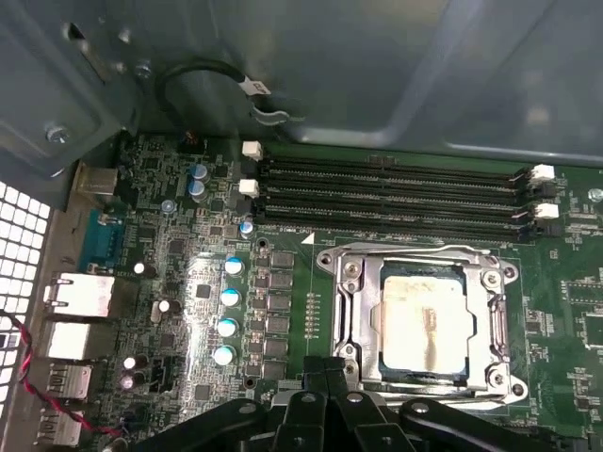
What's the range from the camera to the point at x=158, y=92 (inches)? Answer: It's 6.0 inches away.
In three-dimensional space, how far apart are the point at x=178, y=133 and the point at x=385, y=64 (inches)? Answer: Approximately 4.5 inches.
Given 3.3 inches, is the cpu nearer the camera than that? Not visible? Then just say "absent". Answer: No.
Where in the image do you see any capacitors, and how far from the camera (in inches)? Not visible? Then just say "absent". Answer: x=228, y=298, 6.8 inches
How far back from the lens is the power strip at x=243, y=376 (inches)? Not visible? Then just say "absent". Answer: absent
